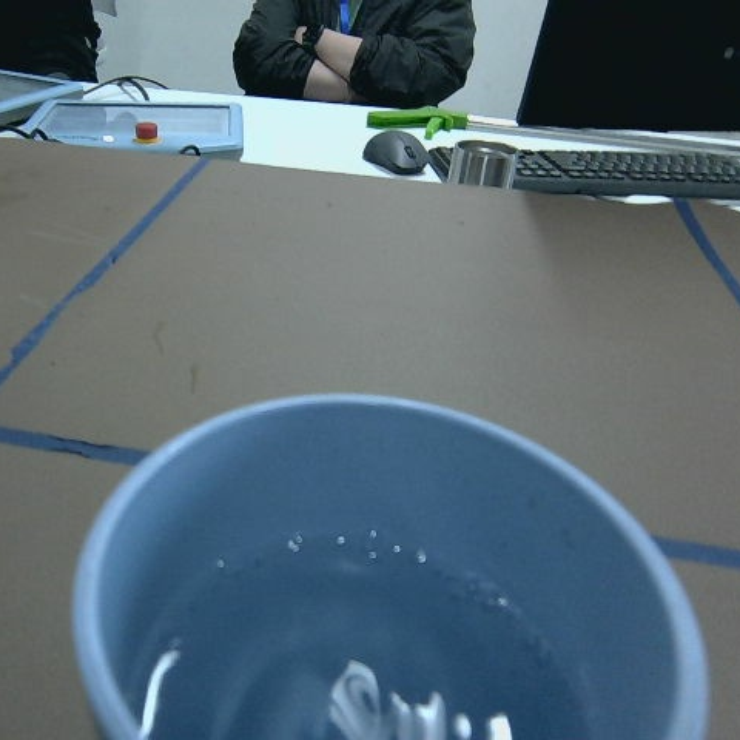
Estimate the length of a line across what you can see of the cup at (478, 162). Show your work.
True span: about 5.6 cm
Endpoints: (451, 160), (514, 166)
Apparent span = sqrt((514 - 451)^2 + (166 - 160)^2) = 63 px
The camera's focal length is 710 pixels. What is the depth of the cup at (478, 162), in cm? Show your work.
Distance from the camera = focal length * true span / apparent span = 710 * 5.6 / 63 = 63.1 cm
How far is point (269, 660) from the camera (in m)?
0.198
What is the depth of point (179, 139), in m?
0.931
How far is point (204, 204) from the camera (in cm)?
55.4
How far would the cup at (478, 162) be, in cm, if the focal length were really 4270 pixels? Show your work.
Distance from the camera = focal length * true span / apparent span = 4270 * 5.6 / 63 = 379.6 cm
